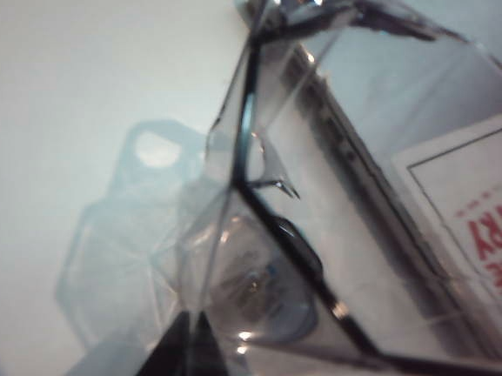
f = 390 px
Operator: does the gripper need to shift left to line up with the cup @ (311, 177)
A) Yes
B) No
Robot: B) No
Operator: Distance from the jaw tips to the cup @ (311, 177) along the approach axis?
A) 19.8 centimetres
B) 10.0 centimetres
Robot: B) 10.0 centimetres
